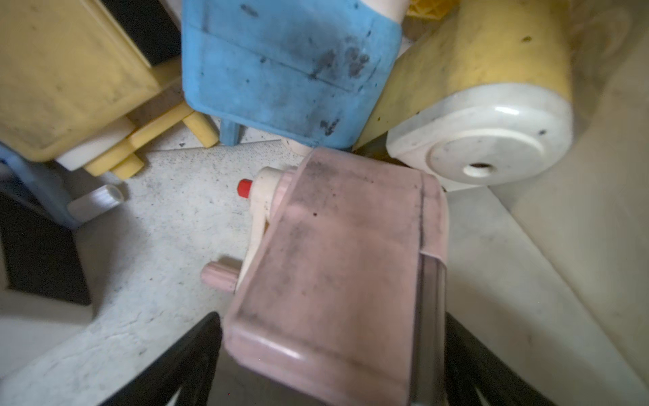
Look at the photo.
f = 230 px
- Depth estimate for the spot at pixel (121,321), please.
- 3.8 in.
- Which has the larger distance to the camera, the spot at pixel (487,138) or the spot at pixel (203,292)?
- The spot at pixel (203,292).
- What is the depth value of the spot at pixel (224,36)?
- 3.1 in.
- I'd like the distance from the camera to the spot at pixel (269,125).
- 3.9 in.
- If I'm looking through this camera, how far away is the spot at pixel (409,82)?
- 3.9 in.
- Guess how far the spot at pixel (182,309) is from the lens.
- 4.0 in.
- Taking depth into account, what's the distance between the spot at pixel (409,82) and the spot at pixel (203,292)?
- 5.1 in.
- How far would I have to move to get from the spot at pixel (182,309) to the spot at pixel (121,321) in a straight line?
- 0.9 in.
